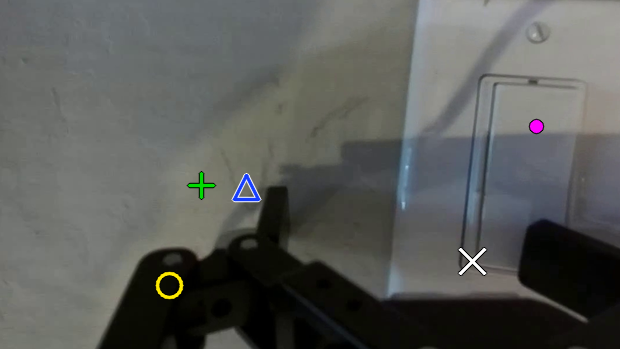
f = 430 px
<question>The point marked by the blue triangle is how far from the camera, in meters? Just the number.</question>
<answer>0.169</answer>
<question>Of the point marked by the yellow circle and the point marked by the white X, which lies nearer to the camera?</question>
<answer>point marked by the yellow circle</answer>
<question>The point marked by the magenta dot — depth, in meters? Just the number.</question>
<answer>0.140</answer>
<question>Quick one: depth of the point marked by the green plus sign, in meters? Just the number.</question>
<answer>0.173</answer>
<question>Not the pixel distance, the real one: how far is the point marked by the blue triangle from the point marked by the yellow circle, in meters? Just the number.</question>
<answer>0.074</answer>
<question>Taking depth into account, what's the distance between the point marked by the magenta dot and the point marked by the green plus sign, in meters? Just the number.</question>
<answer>0.125</answer>
